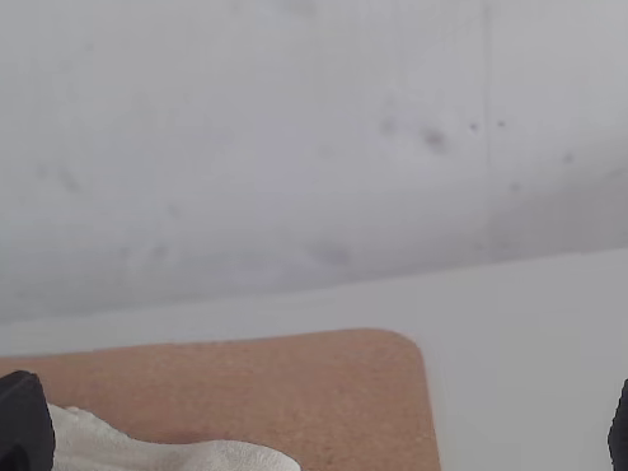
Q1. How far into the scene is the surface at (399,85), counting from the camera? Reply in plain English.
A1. Looks like 0.717 metres.

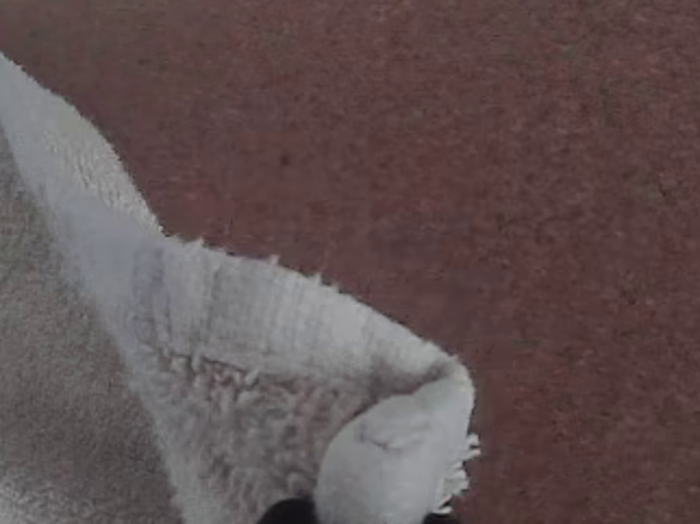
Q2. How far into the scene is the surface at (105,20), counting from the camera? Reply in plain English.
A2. Looks like 0.298 metres.

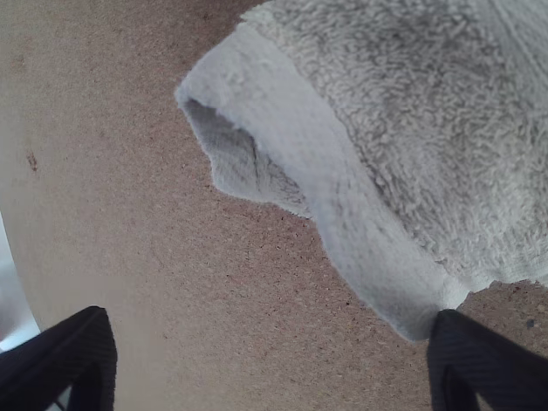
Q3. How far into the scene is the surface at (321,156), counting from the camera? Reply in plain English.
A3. Looks like 0.094 metres.

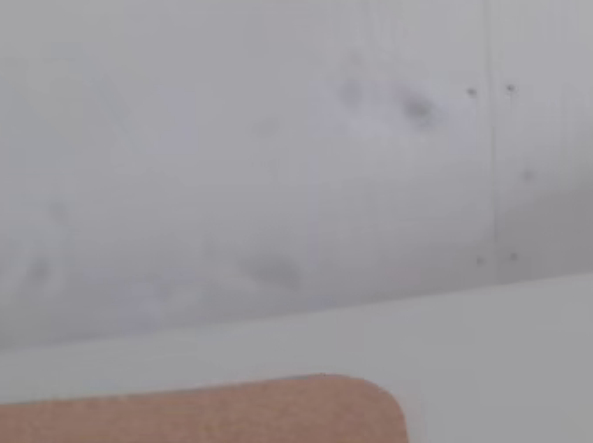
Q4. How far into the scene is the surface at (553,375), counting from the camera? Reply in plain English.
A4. Looks like 0.461 metres.

